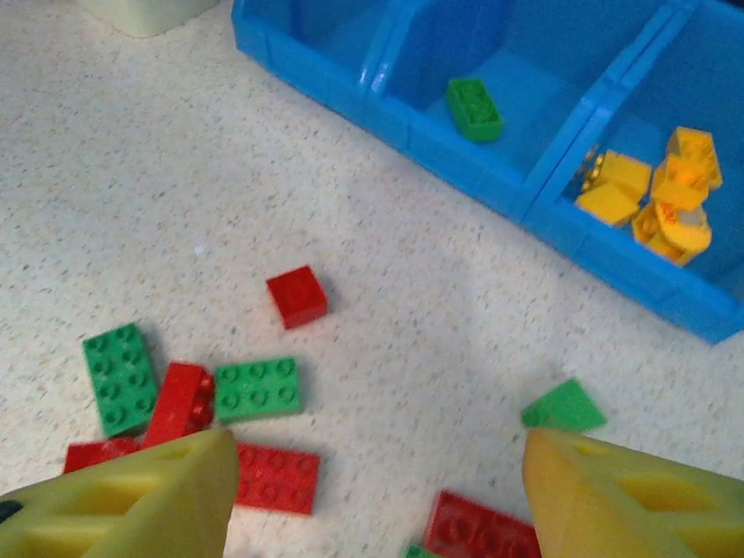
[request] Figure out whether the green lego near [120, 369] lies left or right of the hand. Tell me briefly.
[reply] The green lego near [120, 369]? left.
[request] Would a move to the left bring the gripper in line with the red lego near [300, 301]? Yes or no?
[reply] Yes.
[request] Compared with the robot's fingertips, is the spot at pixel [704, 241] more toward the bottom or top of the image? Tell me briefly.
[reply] The spot at pixel [704, 241] is closer to the top edge than the robot's fingertips.
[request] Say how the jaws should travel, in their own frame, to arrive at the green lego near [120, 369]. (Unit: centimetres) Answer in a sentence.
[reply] The gripper should go 15.1 centimeters left, 9.0 centimeters down and 14.7 centimeters forward.
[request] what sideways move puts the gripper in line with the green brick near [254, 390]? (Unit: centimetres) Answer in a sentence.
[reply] It's 7.1 centimeters left.
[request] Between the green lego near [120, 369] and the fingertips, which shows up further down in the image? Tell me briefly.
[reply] The fingertips are further down in the image.
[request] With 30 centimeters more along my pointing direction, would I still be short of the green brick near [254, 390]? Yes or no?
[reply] No.
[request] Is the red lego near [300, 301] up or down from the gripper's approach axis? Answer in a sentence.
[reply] In the gripper's own frame, the vertical direction toward the red lego near [300, 301] is down.
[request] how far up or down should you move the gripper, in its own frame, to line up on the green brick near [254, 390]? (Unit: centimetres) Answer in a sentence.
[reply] It's 9.9 centimeters down.
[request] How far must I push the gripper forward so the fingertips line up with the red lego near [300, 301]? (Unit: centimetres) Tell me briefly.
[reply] 19.1 centimeters ahead.
